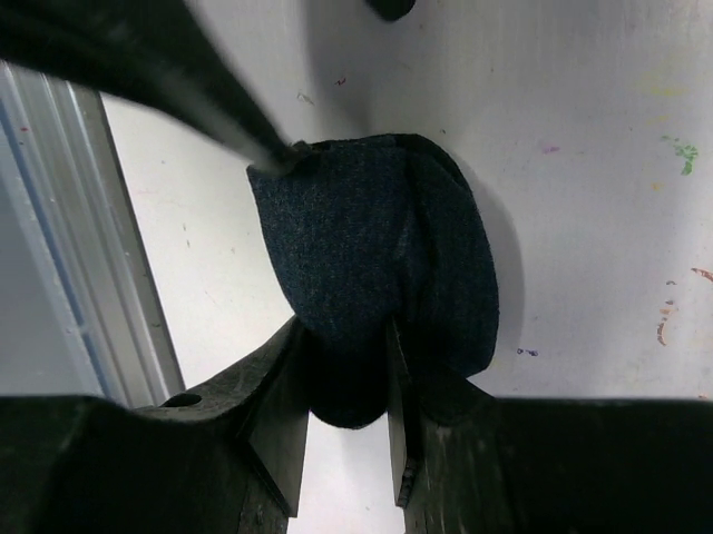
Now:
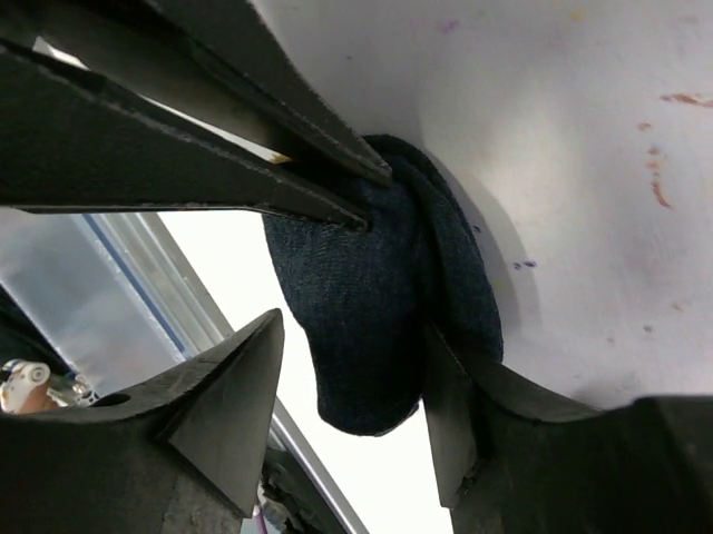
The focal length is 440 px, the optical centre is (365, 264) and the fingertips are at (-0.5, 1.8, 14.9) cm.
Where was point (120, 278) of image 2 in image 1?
[28, 224]
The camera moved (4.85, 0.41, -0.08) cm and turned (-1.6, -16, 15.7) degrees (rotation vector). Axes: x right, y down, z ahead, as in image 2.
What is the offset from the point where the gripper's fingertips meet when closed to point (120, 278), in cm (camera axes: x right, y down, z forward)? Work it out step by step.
Match in image 1: (28, 224)
Lens distortion: small
Corrected for the turn = (28, 224) rotated by (1.6, 16, -15.7) degrees = (191, 282)
Disparity in x = 191 - 120 = 71 px
Pixels from centre = 191 - 365 = -174 px
Depth = (focal length * move right - pixels from centre * move ahead) / disparity = (440 * 4.85 - (-174) * (-0.08)) / 71 = (2134 - 13.92) / 71 = 2120.08 / 71 = 29.9 cm
Right of the camera ≈ -16.8 cm
Down from the camera ≈ 1.0 cm
Offset = (right, down, depth) - fingertips = (-16.8, 1.0, 29.9) - (-0.5, 1.8, 14.9) = (-16.3, -0.8, 15.0) cm
Between the fingers? no
